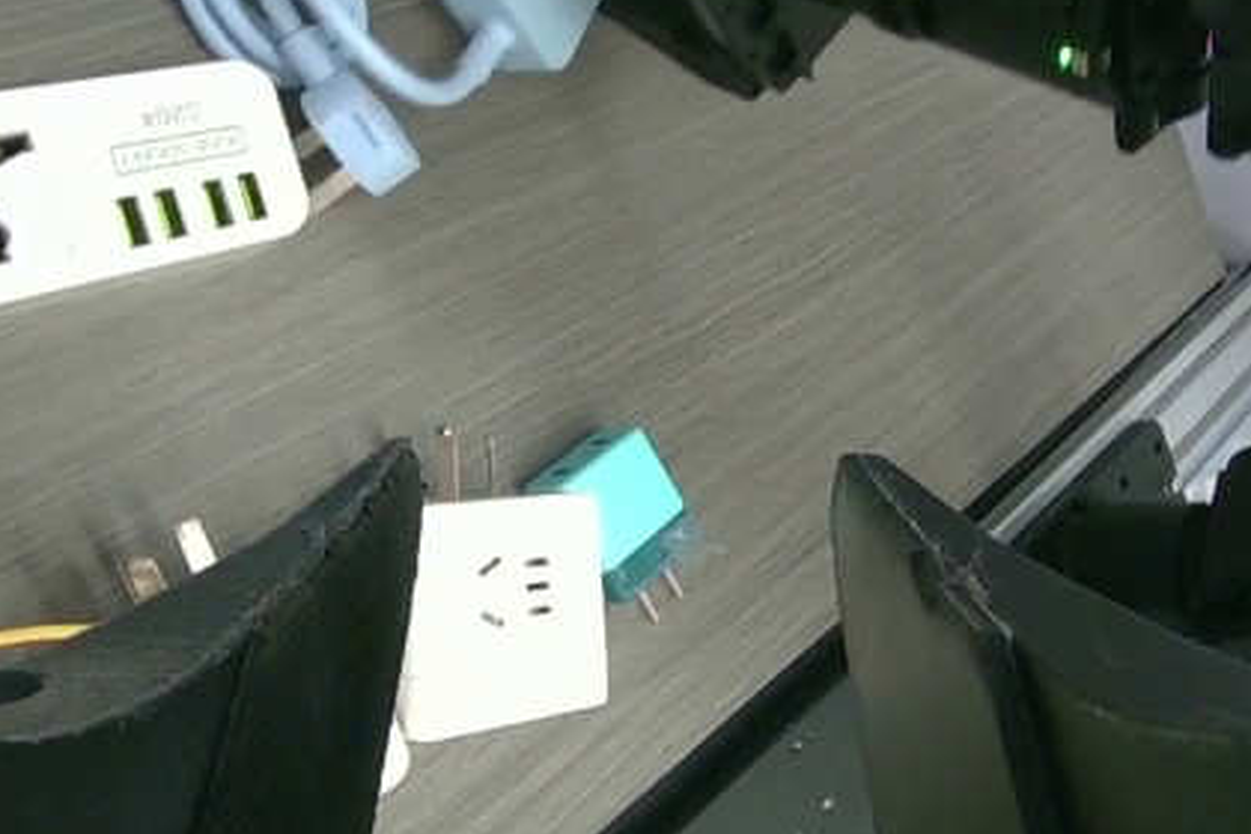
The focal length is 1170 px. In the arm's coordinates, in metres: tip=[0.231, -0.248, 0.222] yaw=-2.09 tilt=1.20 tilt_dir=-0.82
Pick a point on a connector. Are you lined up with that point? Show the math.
Connector: pixel (615, 466)
Spot straight below the gripper: (163, 523)
Offset right in the picture ~ 0.131 m
Offset up in the picture ~ 0.021 m
Picture right, in the arm's axes = (cos(yaw), sin(yaw)) = (cos(-2.09), sin(-2.09)) = (-0.496, -0.868)
Picture up, in the arm's axes = (-sin(yaw), cos(yaw)) = (0.868, -0.496)
Move = offset right * picture right + offset up * picture up = 0.131 * (-0.496, -0.868) + 0.021 * (0.868, -0.496) = (-0.047, -0.124) m
New position = tip + move = (0.231, -0.248) + (-0.047, -0.124) = (0.184, -0.372) m
Length of the move = sqrt((-0.047)**2 + (-0.124)**2) = 0.133 m
Lined up (within 0.02 m)? 0.133 >= 0.02, so no
